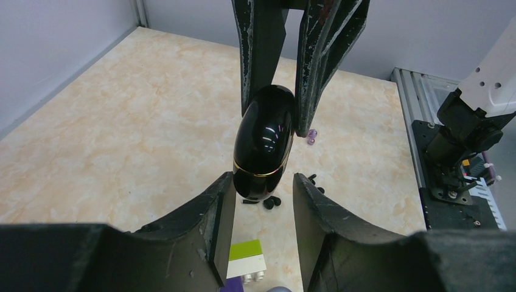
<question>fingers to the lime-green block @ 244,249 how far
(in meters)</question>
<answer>0.212 metres</answer>
